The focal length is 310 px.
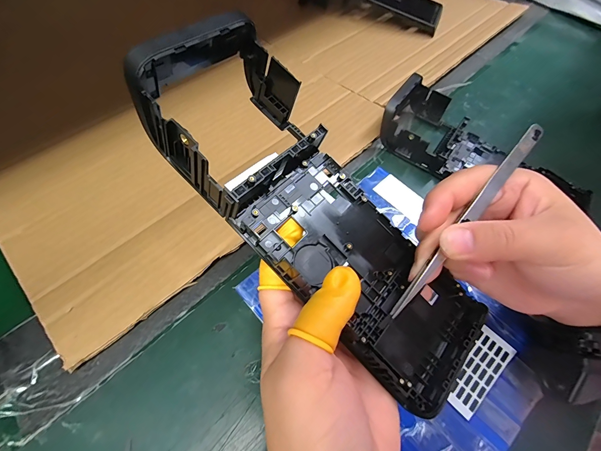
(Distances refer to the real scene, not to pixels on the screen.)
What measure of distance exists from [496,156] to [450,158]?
51 mm

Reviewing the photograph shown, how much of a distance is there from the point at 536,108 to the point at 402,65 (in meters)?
0.177

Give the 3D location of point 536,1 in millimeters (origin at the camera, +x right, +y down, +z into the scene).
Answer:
(414, -396, 546)

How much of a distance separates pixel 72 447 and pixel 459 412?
25.3 cm

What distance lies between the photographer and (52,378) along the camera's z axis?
0.209m

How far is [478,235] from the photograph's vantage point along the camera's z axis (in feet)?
0.496

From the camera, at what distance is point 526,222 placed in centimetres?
15.3

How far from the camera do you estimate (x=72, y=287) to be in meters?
0.234

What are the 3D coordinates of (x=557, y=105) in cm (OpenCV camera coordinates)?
(34.7, -16.3, 42.3)

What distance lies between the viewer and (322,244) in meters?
0.171

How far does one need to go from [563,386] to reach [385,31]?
0.479 m

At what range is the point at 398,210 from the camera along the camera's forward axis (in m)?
0.291

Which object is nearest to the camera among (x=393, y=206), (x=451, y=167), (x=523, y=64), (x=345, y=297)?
(x=345, y=297)

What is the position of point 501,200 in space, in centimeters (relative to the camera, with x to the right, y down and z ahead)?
(10.9, -1.4, 17.0)

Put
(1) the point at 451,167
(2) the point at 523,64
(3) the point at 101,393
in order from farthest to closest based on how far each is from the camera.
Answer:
(2) the point at 523,64
(1) the point at 451,167
(3) the point at 101,393

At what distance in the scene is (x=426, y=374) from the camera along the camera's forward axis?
0.165 m

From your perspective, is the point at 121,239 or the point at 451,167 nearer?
the point at 121,239

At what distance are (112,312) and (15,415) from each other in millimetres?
81

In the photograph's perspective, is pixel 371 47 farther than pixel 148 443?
Yes

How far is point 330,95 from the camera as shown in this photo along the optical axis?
1.215 feet

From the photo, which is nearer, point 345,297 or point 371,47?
point 345,297

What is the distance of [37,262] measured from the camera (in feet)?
0.792

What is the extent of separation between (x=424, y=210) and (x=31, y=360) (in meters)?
0.280
